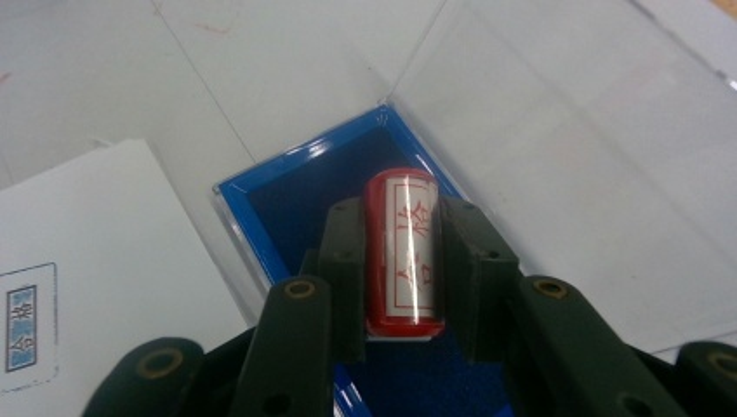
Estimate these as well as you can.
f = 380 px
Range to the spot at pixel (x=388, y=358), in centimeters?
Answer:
13.1 cm.
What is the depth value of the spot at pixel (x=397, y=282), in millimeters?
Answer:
86 mm.
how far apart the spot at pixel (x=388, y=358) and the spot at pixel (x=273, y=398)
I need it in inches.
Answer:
3.5 in.
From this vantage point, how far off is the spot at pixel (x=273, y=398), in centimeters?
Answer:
4.7 cm.
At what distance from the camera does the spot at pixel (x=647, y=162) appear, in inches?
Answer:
7.5 in.
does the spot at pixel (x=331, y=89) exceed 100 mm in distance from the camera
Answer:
Yes.
